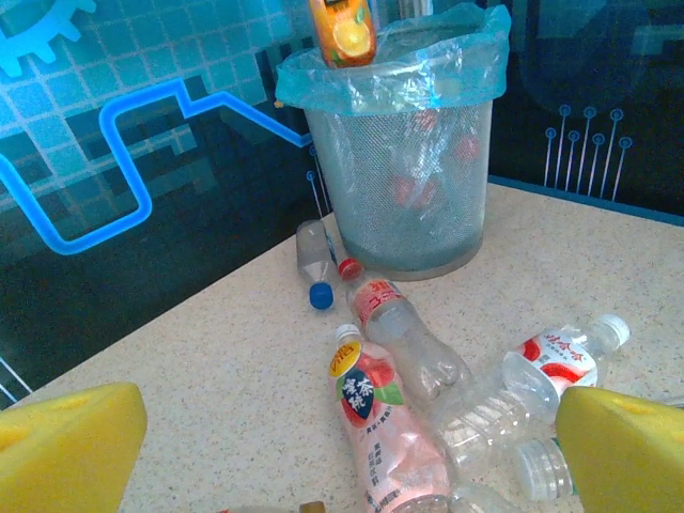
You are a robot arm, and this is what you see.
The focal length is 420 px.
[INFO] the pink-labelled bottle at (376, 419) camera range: 0.346 meters
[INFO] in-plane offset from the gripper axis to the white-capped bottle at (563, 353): right 0.189 meters and down 0.167 meters
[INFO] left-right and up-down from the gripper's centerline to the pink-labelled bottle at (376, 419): right 0.024 meters and down 0.206 meters
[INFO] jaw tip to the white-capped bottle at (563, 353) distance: 0.334 meters
